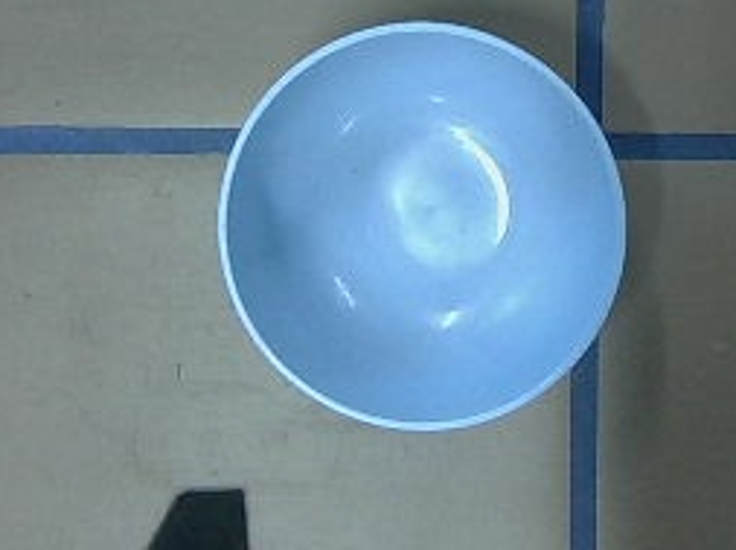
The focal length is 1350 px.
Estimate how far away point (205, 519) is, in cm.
13.9
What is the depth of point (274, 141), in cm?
47.0
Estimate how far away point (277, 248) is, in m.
0.480
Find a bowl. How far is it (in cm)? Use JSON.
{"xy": [423, 208], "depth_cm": 50.3}
